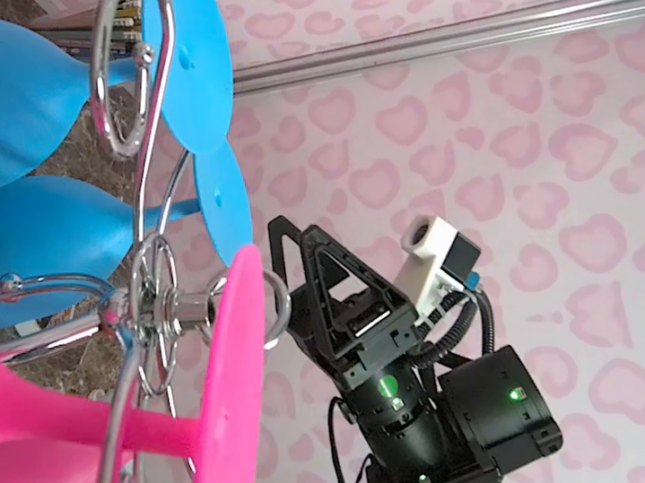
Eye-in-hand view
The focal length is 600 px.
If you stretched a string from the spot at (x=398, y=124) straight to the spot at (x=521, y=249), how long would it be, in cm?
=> approximately 23.2 centimetres
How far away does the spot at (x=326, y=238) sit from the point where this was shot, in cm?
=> approximately 42.1 centimetres
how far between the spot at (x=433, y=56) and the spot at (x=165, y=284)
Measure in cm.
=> approximately 79.8 centimetres
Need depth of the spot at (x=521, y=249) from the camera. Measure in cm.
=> approximately 87.9 centimetres
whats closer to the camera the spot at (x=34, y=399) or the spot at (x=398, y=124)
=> the spot at (x=34, y=399)
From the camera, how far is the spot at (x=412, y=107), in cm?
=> approximately 93.5 centimetres
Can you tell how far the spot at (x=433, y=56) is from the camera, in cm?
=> approximately 94.1 centimetres
